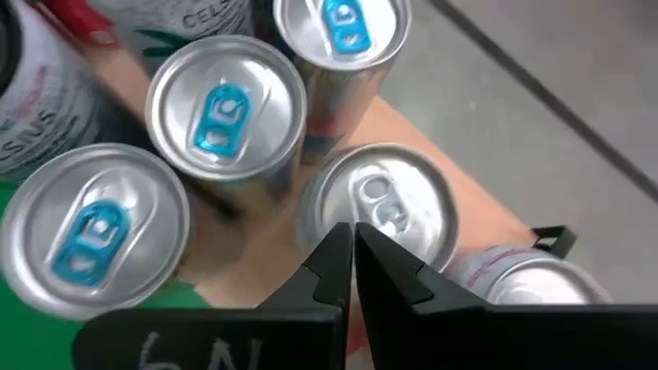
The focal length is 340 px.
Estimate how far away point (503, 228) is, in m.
0.25
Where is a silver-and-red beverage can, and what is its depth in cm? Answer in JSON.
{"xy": [63, 114], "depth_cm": 10.1}
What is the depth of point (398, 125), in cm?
26.2
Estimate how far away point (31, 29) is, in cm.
9.2
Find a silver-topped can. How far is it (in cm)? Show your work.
Location: (227, 97)
Edge pixels: (192, 176), (279, 53)
Span in pixels = √((279 - 192)² + (176 - 53)²) = 151 px
Physical span ≈ 5.1 cm
Depth = focal length · physical span / span in pixels = 340 · 5.1 / 151 = 11.5 cm
